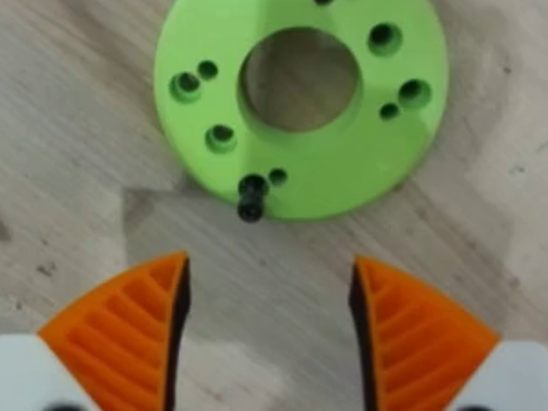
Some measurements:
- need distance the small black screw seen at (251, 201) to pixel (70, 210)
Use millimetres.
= 73
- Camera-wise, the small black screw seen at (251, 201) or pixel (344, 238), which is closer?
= small black screw seen at (251, 201)
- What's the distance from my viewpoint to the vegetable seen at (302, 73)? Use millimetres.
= 212
